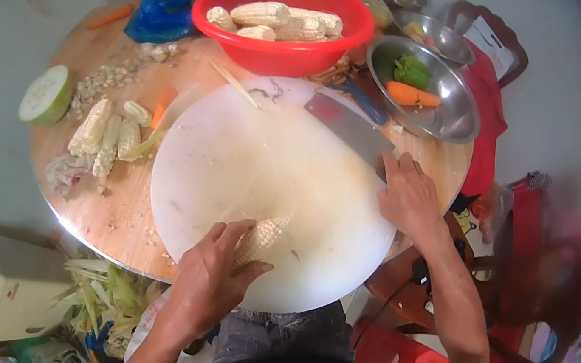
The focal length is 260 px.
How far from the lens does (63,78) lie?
39.3cm

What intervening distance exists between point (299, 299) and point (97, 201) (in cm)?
40.1

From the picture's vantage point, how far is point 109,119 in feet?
1.264

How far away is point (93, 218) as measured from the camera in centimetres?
37.6

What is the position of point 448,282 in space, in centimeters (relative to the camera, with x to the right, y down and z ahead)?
(22.8, 12.9, 29.9)

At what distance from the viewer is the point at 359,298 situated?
3.408ft

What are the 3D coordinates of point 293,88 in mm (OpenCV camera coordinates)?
(11, -182, 492)

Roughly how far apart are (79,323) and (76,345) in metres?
0.097

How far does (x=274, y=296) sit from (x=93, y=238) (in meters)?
0.341

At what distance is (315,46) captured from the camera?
0.451 metres

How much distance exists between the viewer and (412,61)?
0.548 m

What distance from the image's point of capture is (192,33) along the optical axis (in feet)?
1.817

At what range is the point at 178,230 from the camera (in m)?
0.367

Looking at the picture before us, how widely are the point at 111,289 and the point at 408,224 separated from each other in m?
0.859

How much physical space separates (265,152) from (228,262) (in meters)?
0.211

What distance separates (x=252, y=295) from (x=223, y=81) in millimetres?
440

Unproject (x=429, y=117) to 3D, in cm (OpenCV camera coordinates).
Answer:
(34.3, -16.2, 56.2)

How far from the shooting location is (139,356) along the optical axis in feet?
0.707
